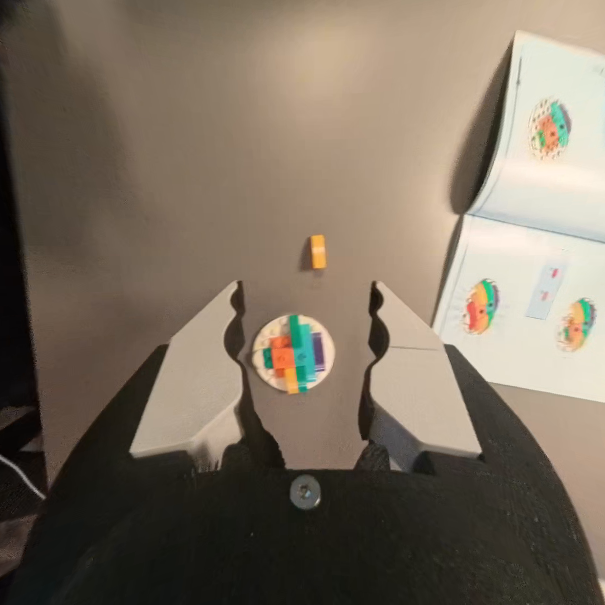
1. the camera and the loose yellow-orange brick at (317, 252) more than 0.25 m apart? True or false?
false
2. By how much does the camera's distance to the round white lego plate at (293, 353) exceed its distance to point (47, 512)? Answer in a sentence.
Behind point (47, 512), at a greater camera distance, sits the round white lego plate at (293, 353), by 0.157 m.
3. How far is the open instruction booklet at (548, 250) away from the round white lego plate at (293, 353)? Answer in a sentence.
The real-world distance between the open instruction booklet at (548, 250) and the round white lego plate at (293, 353) is approximately 0.210 m.
4. Identify whichever of point (53, 603) and point (159, 112) lies farther from the camera. Answer in a sentence.
Of the pair point (53, 603) and point (159, 112), the one farther out is point (159, 112).
5. Compute the norm of the vector from point (267, 114) to the loose yellow-orange brick at (317, 252). Answer in a sentence.
The vector from point (267, 114) to the loose yellow-orange brick at (317, 252) has a length of 0.100 m.
6. The open instruction booklet at (548, 250) is how far from the camera? Answer in a sentence.
The distance from the camera to the open instruction booklet at (548, 250) is 0.200 m.
